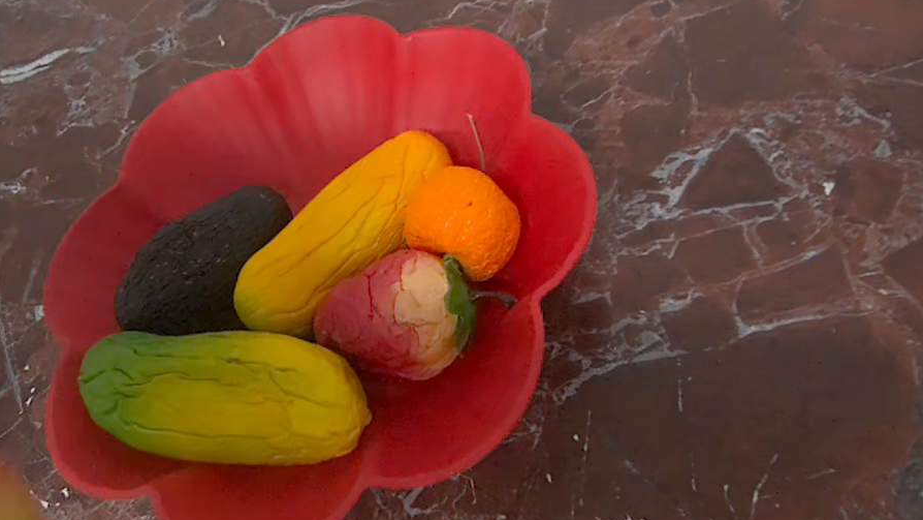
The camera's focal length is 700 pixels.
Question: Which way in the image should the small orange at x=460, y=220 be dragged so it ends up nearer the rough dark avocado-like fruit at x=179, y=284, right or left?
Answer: Left.

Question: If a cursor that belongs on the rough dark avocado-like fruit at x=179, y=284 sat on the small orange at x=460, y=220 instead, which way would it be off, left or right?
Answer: Right.

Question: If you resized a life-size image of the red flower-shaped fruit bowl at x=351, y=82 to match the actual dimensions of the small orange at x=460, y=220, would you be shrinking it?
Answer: Yes.

